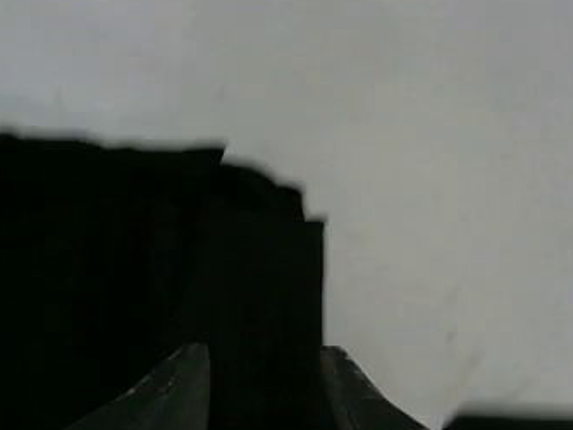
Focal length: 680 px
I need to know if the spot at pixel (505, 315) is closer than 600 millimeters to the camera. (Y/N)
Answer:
Y.
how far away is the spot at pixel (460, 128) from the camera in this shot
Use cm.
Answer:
41.5 centimeters.
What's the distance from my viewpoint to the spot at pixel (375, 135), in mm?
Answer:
372 millimeters.
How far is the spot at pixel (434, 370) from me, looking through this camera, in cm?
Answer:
39.9 centimeters.
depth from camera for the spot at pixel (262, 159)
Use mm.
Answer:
326 millimeters.
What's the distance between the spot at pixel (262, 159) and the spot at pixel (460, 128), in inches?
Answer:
5.9 inches.
